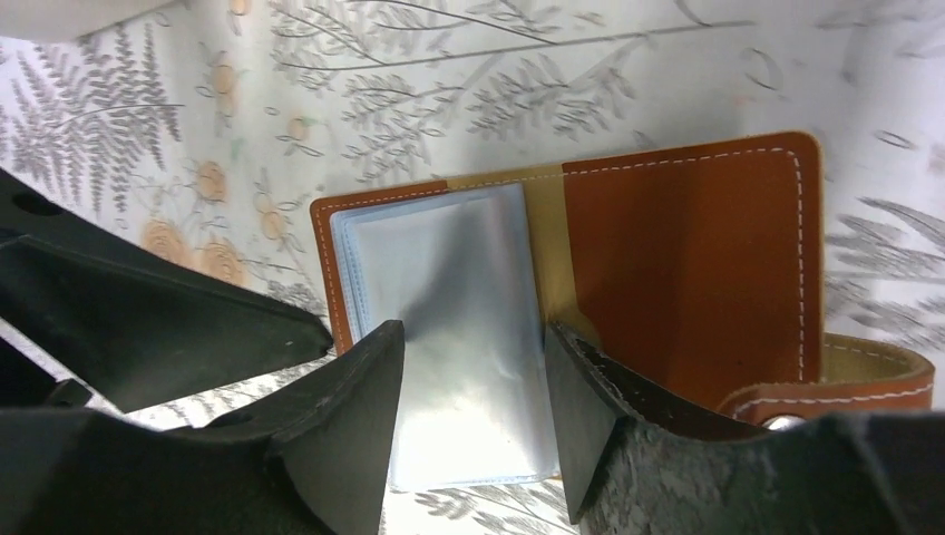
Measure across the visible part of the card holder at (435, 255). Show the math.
Physical size ≈ 9.4 cm
Opposite edges: (425, 199), (465, 485)
Size in the image = √((465 - 425)² + (485 - 199)²) = 289 px
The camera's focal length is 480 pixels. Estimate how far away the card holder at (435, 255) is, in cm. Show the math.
Depth = focal length × physical size / size in the image = 480 × 9.4 / 289 = 15.6 cm
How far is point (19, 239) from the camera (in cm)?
11.1
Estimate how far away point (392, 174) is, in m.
0.166
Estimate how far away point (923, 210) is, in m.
0.107
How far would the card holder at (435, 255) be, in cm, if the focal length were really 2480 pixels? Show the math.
Depth = focal length × physical size / size in the image = 2480 × 9.4 / 289 = 80.7 cm
